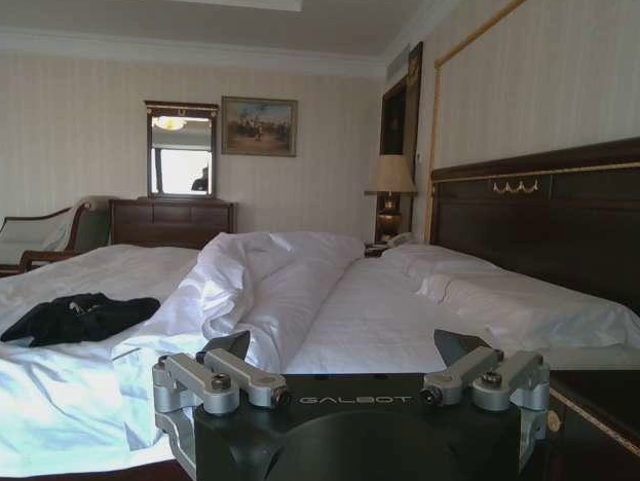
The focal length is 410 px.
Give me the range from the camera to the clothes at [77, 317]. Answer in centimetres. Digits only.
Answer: 99.9
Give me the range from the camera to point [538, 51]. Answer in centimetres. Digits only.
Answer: 182.0
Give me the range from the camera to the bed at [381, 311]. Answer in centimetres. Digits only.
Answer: 143.3
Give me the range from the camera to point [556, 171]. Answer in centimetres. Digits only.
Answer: 160.9
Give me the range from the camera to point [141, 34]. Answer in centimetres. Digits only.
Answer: 394.3
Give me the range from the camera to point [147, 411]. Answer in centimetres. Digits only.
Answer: 75.4
